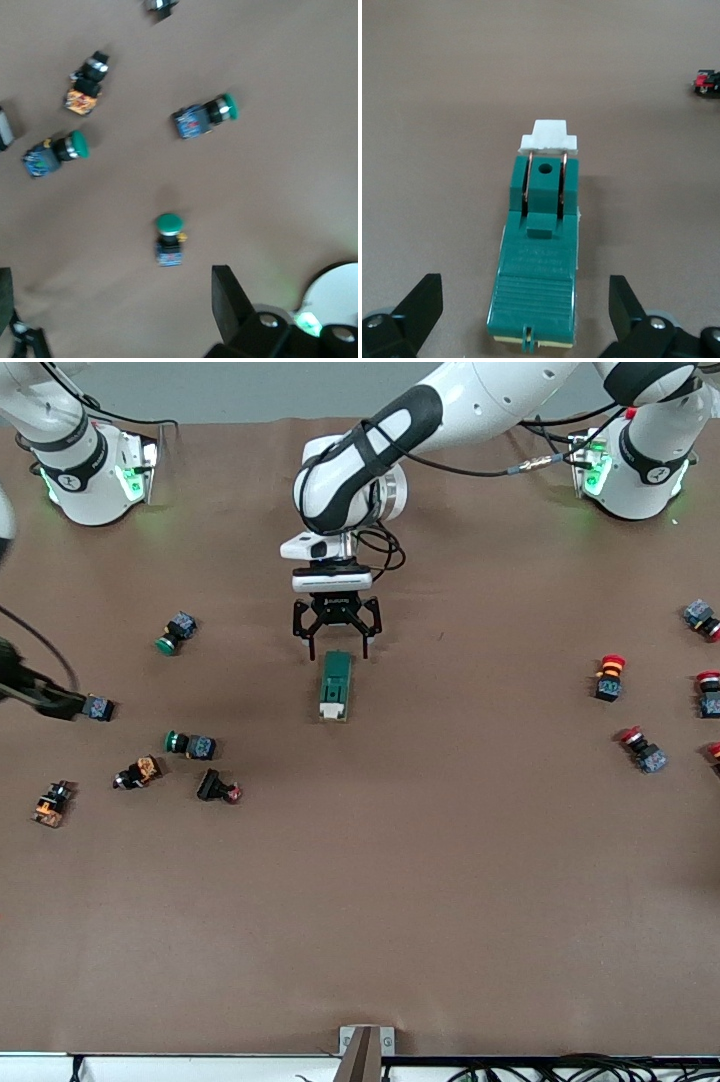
Which direction and how far sideways to align the fingertips with the green push buttons at (202, 117)? Measure in cm.
Right: 10.1 centimeters

For pointing straight at the green push buttons at (202, 117), is the needed shift up or down in the camera frame?
Up

After a 10 centimeters push forward along its pointing axis, is the end effector still shy of the green push buttons at (202, 117)? Reply YES or NO.
YES

